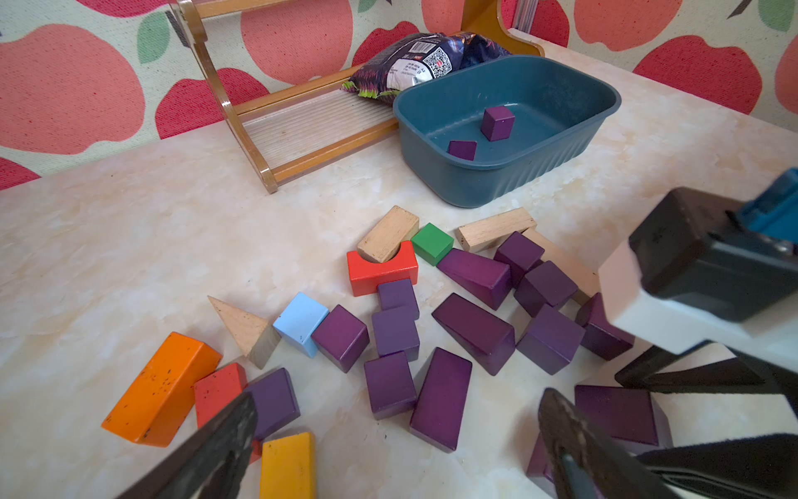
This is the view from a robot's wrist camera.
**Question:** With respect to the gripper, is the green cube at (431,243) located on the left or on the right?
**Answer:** Right

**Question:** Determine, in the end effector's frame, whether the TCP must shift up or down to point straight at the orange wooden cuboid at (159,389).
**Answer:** Down

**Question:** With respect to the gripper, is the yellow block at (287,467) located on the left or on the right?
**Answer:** Left

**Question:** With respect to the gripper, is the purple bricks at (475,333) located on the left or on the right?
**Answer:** Right

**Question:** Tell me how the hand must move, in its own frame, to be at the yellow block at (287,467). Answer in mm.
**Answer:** 63 mm left, then 96 mm down, then 29 mm forward

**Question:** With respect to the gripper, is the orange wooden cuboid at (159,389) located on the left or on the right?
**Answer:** Left

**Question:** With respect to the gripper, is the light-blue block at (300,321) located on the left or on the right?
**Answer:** Left

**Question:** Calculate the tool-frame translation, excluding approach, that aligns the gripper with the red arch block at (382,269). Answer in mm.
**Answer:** 9 mm left, then 34 mm down

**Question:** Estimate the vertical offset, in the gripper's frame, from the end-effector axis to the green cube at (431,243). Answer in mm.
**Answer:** 30 mm down

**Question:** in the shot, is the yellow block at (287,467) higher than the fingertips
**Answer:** No

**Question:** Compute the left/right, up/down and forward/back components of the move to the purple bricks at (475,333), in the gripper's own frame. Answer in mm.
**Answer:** 61 mm right, then 62 mm down, then 96 mm forward

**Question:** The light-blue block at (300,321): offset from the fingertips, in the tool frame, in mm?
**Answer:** 68 mm left, then 52 mm down, then 96 mm forward

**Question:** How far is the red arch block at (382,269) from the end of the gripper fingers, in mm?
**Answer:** 140 mm

